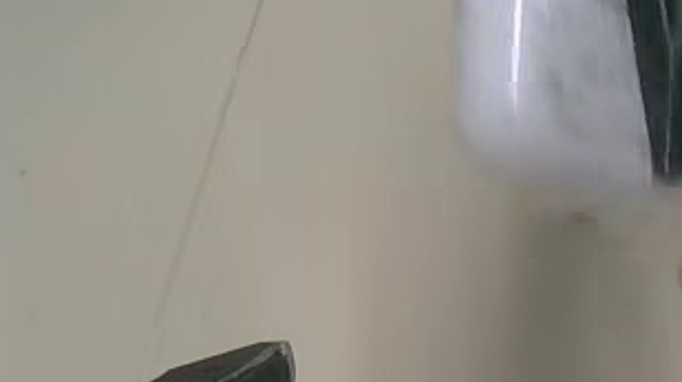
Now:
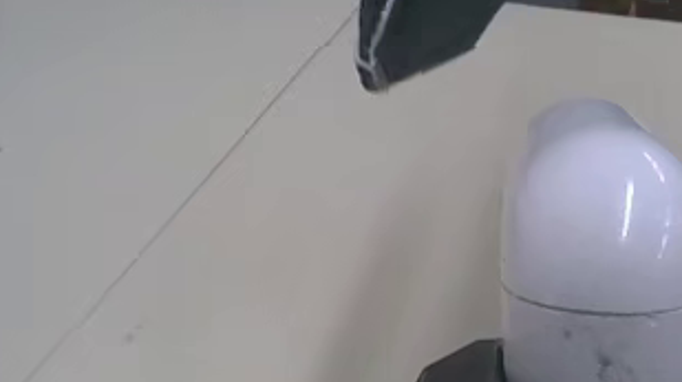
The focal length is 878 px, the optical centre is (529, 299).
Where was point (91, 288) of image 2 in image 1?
[152, 281]
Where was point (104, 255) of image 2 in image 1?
[152, 245]
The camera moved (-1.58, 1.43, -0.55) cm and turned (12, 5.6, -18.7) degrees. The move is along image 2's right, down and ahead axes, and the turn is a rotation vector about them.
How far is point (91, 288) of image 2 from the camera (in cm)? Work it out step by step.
Match in image 1: (152, 281)
Lens distortion: small
Without the rotation = (152, 281) rotated by (-12, -5.6, 18.7) degrees = (43, 325)
Disparity in x = 43 - 91 = -48 px
Pixels from centre = 43 - 529 = -486 px
Depth = (focal length * move right - pixels from centre * move ahead) / disparity = (878 * (-1.58) - (-486) * (-0.55)) / (-48) = (-1387.24 - 267.3) / (-48) = -1654.54 / (-48) = 34.5 cm
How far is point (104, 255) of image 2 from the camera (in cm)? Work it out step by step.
Match in image 1: (152, 245)
Lens distortion: small
Without the rotation = (152, 245) rotated by (-12, -5.6, 18.7) degrees = (59, 290)
Disparity in x = 59 - 104 = -45 px
Pixels from centre = 59 - 529 = -470 px
Depth = (focal length * move right - pixels from centre * move ahead) / disparity = (878 * (-1.58) - (-470) * (-0.55)) / (-45) = (-1387.24 - 258.5) / (-45) = -1645.74 / (-45) = 36.6 cm
